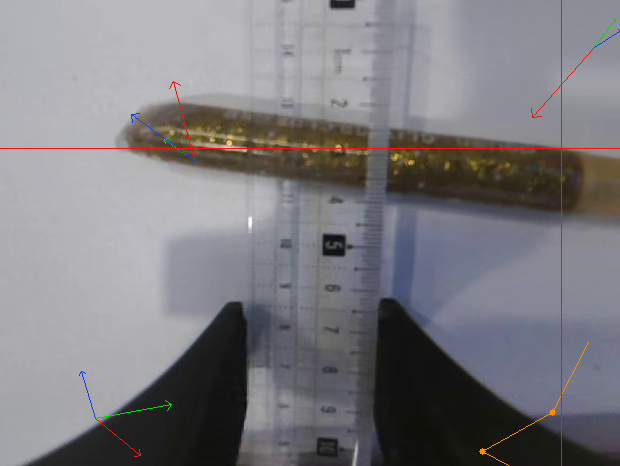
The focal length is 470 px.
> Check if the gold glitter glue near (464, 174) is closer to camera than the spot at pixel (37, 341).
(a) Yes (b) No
a
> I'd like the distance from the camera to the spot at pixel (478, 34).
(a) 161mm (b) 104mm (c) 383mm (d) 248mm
b
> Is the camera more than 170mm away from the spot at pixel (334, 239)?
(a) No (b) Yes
a
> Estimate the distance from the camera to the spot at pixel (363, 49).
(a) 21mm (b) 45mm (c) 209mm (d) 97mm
d
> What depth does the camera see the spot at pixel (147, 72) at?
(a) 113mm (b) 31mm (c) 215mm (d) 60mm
a
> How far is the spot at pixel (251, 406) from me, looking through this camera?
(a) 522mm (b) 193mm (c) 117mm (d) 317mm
c
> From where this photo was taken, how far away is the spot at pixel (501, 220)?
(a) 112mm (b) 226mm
a
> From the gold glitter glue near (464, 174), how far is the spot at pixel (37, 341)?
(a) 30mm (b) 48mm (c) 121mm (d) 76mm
c
